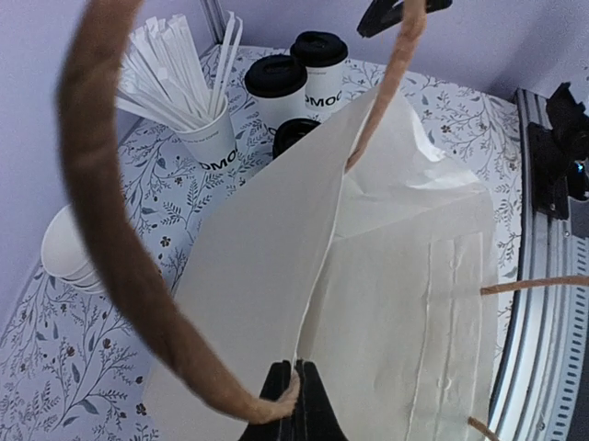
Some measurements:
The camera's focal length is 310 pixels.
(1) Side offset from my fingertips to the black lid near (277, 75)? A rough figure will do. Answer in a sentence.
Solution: Relative to the jaws, the side-to-side position of the black lid near (277, 75) is 2 cm to the left.
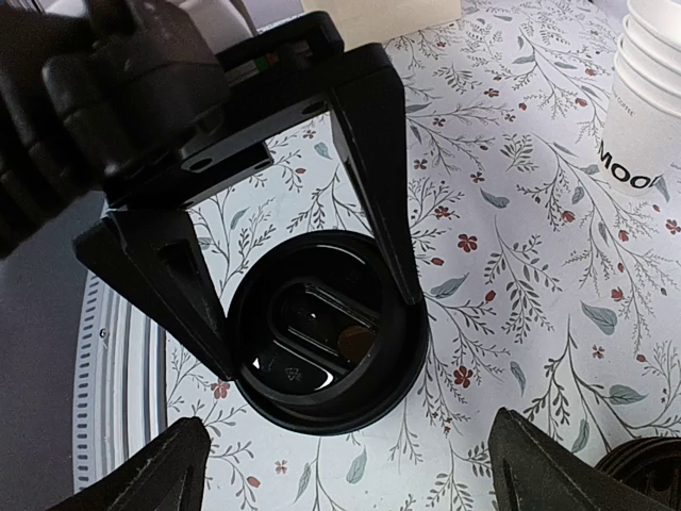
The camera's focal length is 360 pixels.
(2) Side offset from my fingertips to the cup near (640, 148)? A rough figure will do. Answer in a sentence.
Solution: Relative to the jaws, the side-to-side position of the cup near (640, 148) is 23 cm to the right.
